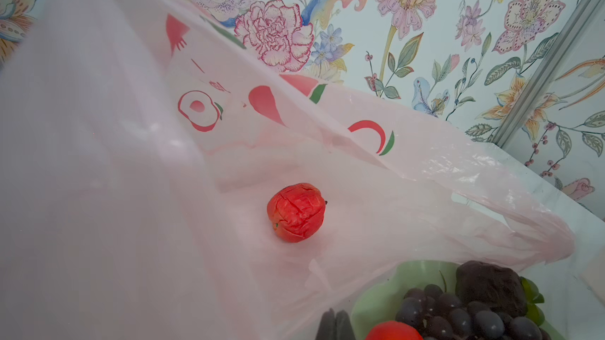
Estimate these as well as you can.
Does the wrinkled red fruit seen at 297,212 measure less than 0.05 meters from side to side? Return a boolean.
False
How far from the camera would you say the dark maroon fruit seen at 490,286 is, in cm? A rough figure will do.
21 centimeters
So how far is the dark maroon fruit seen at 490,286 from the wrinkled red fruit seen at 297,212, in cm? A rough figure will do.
20 centimeters
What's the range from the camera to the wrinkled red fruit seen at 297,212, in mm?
273 millimeters
